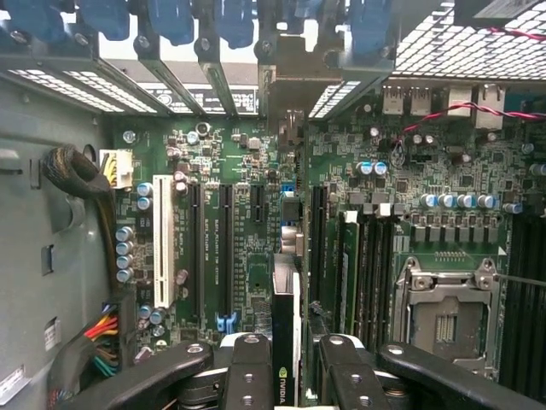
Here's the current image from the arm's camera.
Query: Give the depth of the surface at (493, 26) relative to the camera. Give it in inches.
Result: 3.9
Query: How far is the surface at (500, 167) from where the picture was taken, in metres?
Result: 0.231
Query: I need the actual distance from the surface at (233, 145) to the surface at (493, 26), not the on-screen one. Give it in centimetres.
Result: 15.5
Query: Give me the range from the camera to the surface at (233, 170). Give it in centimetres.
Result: 22.5
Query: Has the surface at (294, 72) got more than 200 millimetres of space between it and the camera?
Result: No.
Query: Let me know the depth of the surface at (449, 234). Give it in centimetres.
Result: 22.7
